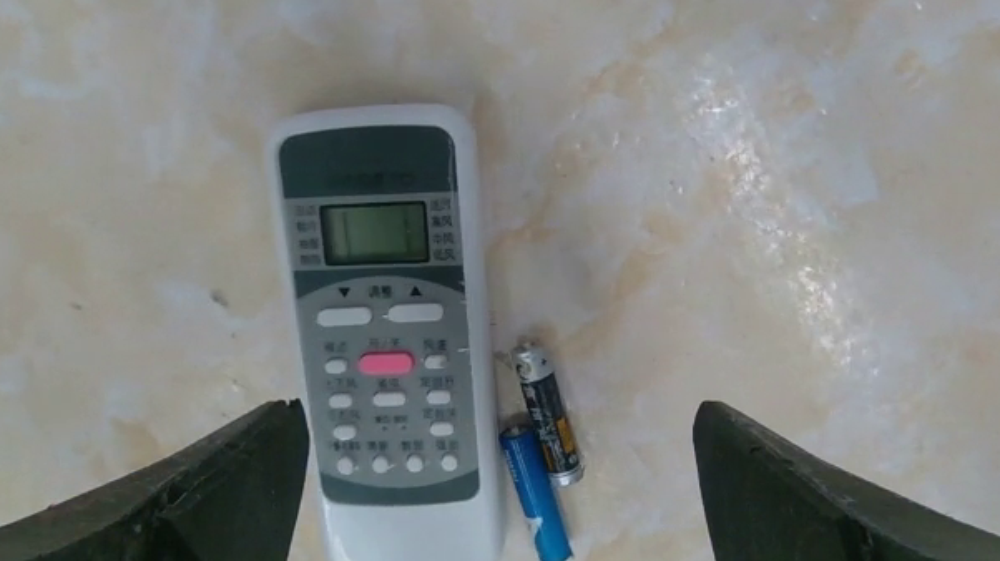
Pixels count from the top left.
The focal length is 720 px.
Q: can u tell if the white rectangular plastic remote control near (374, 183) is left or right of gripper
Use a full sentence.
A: Compared with the jaws, the white rectangular plastic remote control is off to the left.
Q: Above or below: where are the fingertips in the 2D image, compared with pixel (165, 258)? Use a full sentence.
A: In the 2D image, the fingertips are below pixel (165, 258).
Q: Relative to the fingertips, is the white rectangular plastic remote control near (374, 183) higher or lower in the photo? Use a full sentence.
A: In the photo, the white rectangular plastic remote control near (374, 183) appears higher than the fingertips.
